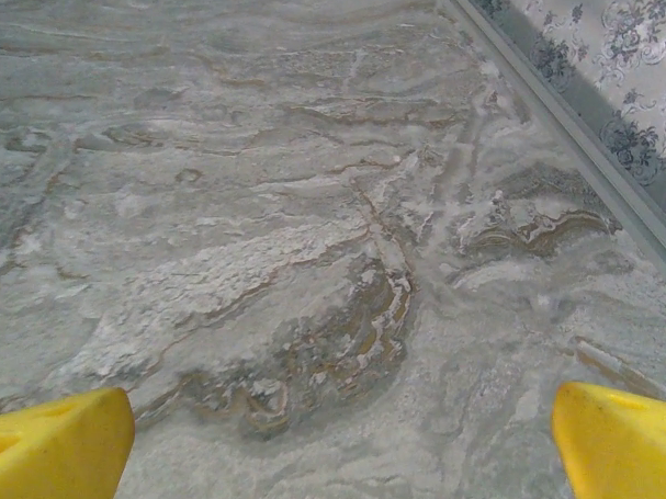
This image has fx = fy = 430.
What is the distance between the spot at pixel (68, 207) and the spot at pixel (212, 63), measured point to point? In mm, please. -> 146
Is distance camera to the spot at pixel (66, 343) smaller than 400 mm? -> Yes.
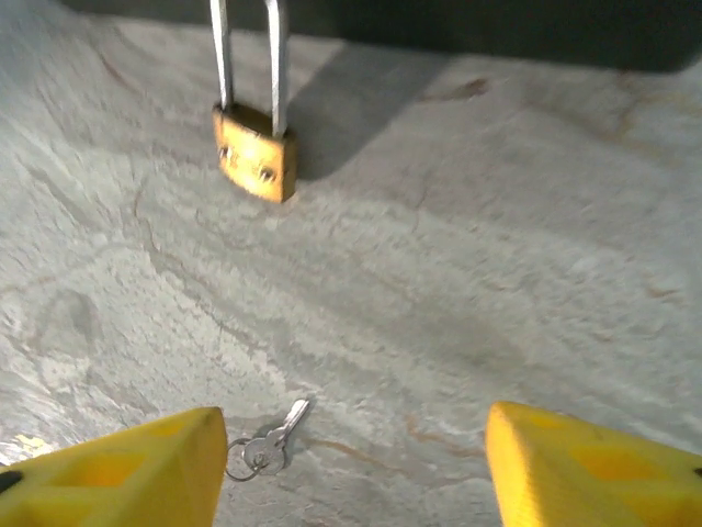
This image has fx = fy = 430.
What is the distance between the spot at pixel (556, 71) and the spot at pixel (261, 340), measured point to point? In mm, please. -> 137
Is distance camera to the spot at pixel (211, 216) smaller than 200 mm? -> Yes.
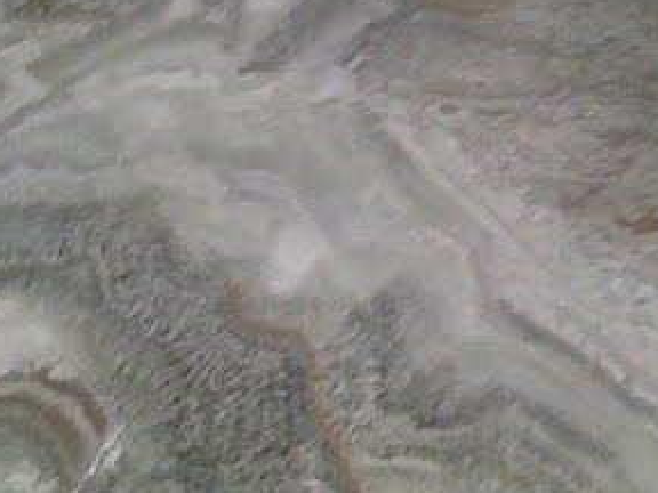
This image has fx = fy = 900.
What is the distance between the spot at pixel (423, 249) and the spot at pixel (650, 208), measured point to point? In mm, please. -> 44
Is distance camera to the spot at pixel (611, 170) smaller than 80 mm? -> No.
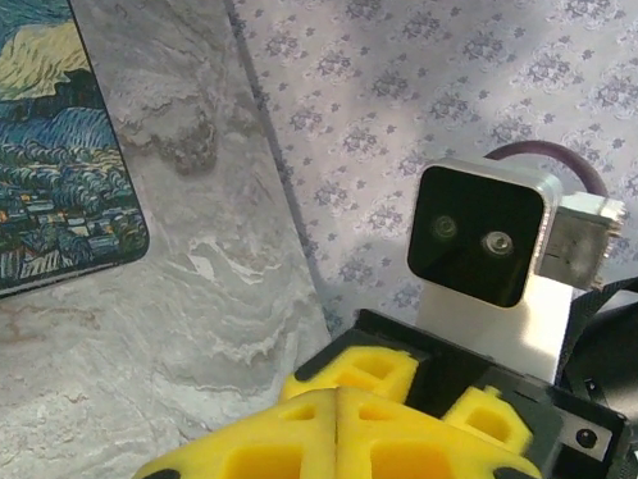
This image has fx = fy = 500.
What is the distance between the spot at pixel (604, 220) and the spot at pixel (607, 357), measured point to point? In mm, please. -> 85
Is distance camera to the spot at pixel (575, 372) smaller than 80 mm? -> No.
